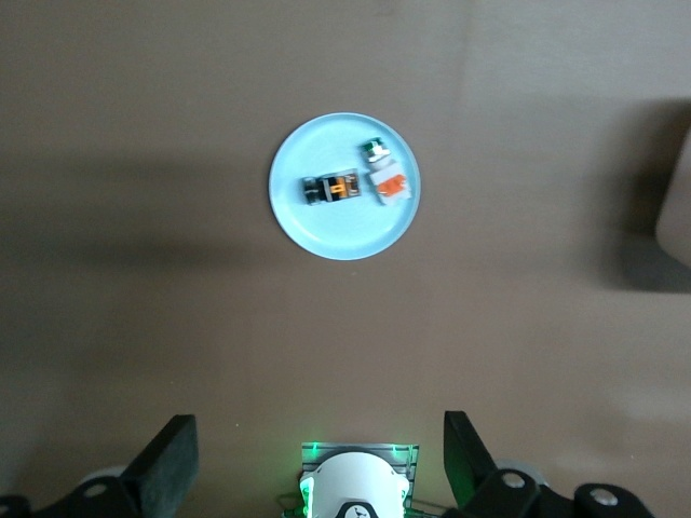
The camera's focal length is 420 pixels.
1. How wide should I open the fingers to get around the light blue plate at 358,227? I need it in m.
0.187 m
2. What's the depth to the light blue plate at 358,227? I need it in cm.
55.0 cm
